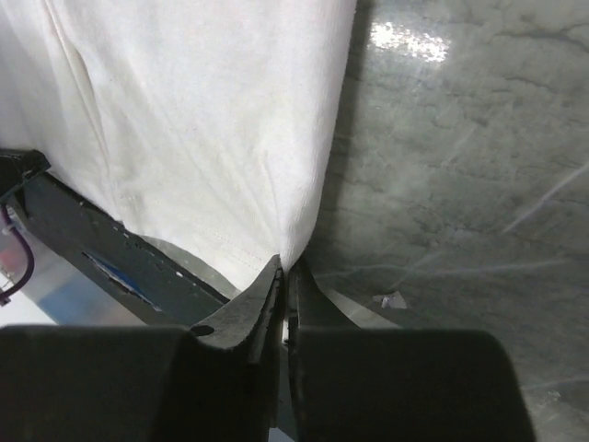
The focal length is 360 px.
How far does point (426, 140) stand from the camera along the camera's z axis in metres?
0.09

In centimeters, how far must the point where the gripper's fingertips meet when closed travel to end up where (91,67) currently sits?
12.0

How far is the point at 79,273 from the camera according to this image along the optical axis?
376 mm

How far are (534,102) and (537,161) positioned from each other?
0.01m

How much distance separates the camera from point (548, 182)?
8.0cm

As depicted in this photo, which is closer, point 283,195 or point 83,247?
point 283,195

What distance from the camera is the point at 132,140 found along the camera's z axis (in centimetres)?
17.0

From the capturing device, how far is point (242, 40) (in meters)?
0.10

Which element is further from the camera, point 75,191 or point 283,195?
point 75,191

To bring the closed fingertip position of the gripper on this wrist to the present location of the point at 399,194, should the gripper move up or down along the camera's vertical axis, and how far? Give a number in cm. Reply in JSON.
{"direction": "up", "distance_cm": 2.6}

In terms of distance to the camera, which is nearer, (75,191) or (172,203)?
(172,203)

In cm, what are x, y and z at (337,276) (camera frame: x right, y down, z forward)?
(1.4, 2.2, 14.1)

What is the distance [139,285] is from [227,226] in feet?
0.52

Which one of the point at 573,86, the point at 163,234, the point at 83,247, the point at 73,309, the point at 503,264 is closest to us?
the point at 573,86

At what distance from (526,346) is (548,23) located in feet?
0.29

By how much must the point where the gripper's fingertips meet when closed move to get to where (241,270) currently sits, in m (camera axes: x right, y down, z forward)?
(-0.024, 0.006, 0.025)

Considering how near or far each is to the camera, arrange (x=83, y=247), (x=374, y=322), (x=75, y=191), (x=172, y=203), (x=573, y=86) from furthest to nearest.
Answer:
(x=83, y=247), (x=75, y=191), (x=172, y=203), (x=374, y=322), (x=573, y=86)

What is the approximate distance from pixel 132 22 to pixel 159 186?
7.6 centimetres

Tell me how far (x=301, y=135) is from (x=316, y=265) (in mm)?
58

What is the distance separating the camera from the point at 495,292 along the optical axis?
0.339ft

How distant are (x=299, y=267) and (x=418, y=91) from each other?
6.8cm

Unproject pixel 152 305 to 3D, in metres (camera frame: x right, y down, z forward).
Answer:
(-0.118, 0.068, 0.284)

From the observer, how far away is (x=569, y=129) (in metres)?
0.07

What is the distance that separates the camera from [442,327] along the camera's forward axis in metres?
0.12

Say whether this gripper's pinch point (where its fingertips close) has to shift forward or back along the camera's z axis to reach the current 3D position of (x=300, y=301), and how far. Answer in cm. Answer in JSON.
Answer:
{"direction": "back", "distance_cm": 5.5}

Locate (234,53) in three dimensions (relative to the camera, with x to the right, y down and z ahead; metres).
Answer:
(-0.020, -0.050, 0.108)

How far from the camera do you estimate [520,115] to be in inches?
3.01
